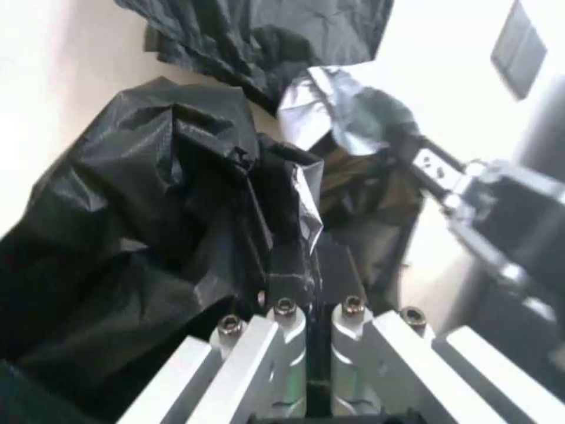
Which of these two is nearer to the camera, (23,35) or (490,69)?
(23,35)

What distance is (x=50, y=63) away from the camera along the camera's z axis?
286 millimetres

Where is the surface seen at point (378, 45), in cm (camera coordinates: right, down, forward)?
(12.3, -16.1, 36.2)

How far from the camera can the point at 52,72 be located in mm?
289

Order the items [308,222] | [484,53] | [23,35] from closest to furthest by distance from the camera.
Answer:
[308,222] → [23,35] → [484,53]

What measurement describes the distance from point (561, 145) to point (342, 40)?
433 millimetres

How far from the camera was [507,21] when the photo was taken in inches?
16.51

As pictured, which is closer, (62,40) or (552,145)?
(62,40)

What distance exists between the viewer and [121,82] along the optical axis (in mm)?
319

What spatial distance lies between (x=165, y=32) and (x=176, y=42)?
0.043ft

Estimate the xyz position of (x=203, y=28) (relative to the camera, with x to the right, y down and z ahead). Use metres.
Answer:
(-0.079, -0.141, 0.289)

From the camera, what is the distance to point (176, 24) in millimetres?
276

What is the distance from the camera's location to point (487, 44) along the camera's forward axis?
0.42 meters

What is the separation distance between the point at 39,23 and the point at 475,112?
58.4 cm

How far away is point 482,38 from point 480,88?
0.06 meters

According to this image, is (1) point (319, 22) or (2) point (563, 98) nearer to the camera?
(1) point (319, 22)

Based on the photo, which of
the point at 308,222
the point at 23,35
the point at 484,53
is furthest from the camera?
the point at 484,53

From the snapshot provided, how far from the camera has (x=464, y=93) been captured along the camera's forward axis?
1.446 ft

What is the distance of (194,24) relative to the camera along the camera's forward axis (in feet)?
0.93

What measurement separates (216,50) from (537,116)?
1.877ft

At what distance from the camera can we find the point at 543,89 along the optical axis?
505 millimetres

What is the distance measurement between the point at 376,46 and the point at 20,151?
417 mm

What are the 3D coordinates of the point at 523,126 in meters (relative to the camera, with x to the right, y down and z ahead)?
(0.442, -0.121, 0.517)
